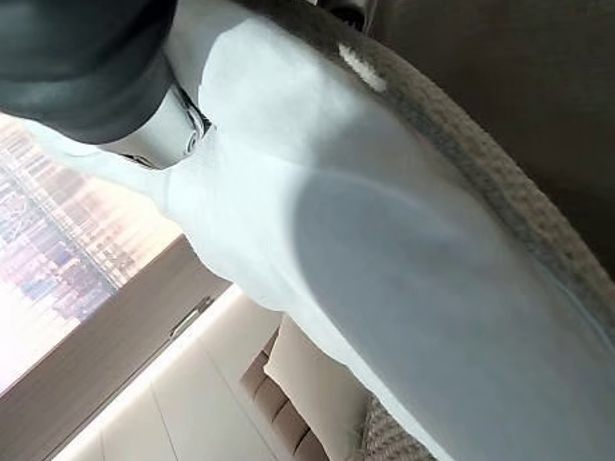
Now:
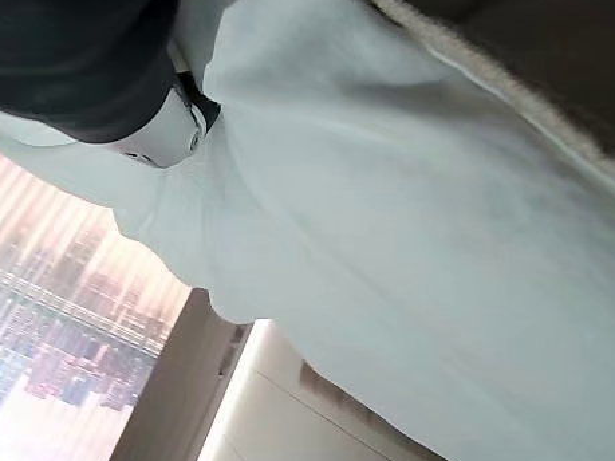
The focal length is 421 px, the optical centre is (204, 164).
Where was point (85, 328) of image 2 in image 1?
[64, 237]
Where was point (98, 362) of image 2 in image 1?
[64, 271]
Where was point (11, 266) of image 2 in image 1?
[20, 154]
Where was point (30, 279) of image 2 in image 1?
[32, 173]
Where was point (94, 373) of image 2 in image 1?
[57, 278]
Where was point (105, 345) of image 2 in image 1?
[75, 258]
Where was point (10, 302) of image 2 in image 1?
[7, 186]
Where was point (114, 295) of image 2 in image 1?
[101, 219]
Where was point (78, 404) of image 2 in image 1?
[33, 299]
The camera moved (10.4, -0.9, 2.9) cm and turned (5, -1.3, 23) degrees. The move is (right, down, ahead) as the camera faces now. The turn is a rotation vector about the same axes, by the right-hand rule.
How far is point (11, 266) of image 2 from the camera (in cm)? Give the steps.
Same point in image 1: (20, 154)
Lens distortion: small
Without the rotation = (20, 154) rotated by (-5, 1.3, -23) degrees = (47, 261)
Shift in x = 47 - 11 = 36 px
Pixels from centre = 47 - 204 = -157 px
Depth = (focal length · move right - pixels from centre · move ahead) / shift = (421 · 10.4 - (-157) · 2.9) / 36 = (4378.4 - (-455.3)) / 36 = 4833.7 / 36 = 134.3 cm
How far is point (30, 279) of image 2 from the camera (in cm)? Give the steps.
Same point in image 1: (32, 173)
Lens distortion: small
Without the rotation = (32, 173) rotated by (-5, 1.3, -23) degrees = (65, 274)
Shift in x = 65 - 30 = 35 px
Pixels from centre = 65 - 204 = -139 px
Depth = (focal length · move right - pixels from centre · move ahead) / shift = (421 · 10.4 - (-139) · 2.9) / 35 = (4378.4 - (-403.1)) / 35 = 4781.5 / 35 = 136.6 cm
